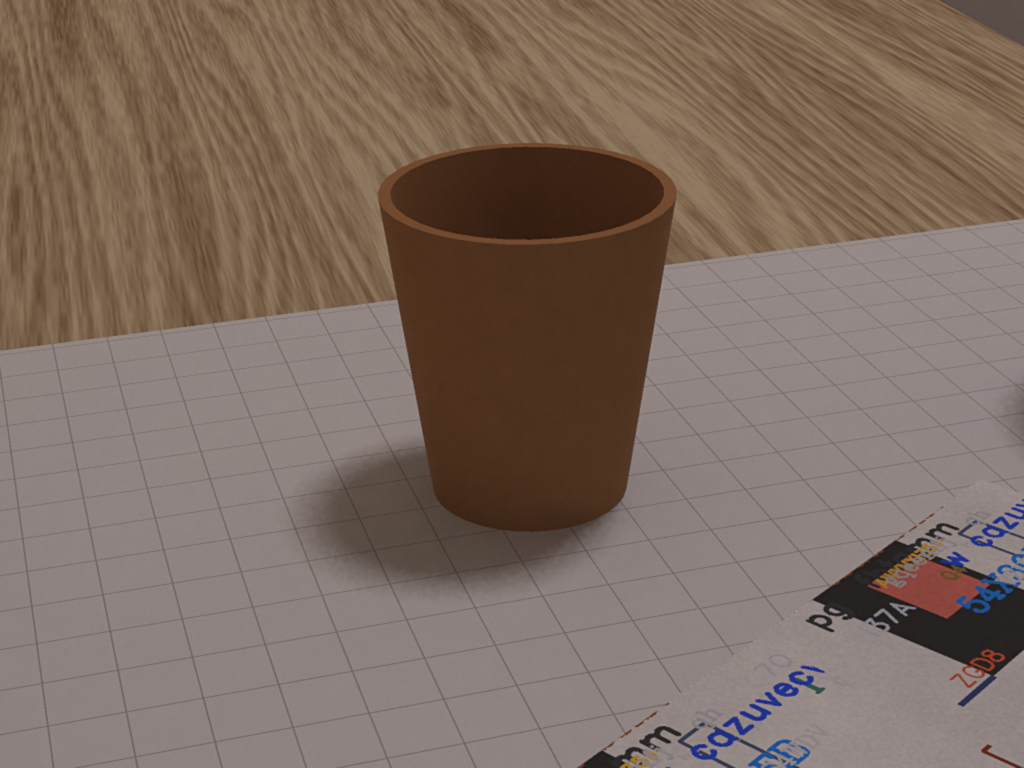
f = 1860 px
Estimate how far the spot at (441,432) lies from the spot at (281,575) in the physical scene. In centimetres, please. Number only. 5.3
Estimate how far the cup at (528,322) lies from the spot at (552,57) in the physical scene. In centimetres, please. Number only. 44.5
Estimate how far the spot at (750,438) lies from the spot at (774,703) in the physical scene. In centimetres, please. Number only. 21.4
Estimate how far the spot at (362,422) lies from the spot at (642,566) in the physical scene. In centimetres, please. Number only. 10.8
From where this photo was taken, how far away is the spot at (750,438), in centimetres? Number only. 50.9
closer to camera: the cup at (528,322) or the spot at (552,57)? cup at (528,322)
